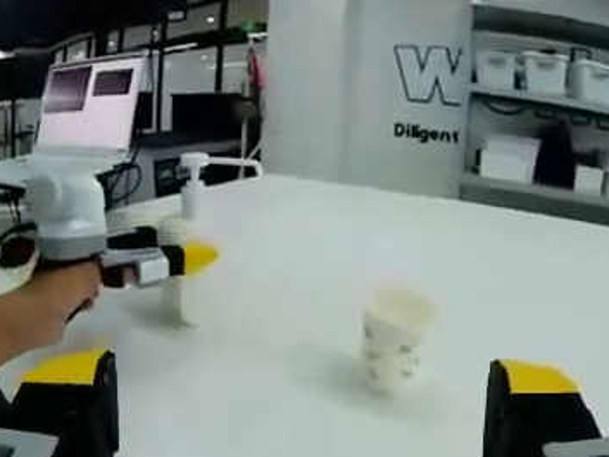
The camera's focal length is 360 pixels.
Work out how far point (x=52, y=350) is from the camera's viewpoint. 0.30 m, roughly.
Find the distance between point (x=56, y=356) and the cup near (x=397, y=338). approx 0.33 m
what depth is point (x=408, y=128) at Estimated at 2.97 m.
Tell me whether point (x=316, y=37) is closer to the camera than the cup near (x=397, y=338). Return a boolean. false
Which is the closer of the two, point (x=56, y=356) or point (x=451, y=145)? point (x=56, y=356)
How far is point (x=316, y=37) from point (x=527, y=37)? Just about 1.79 m.
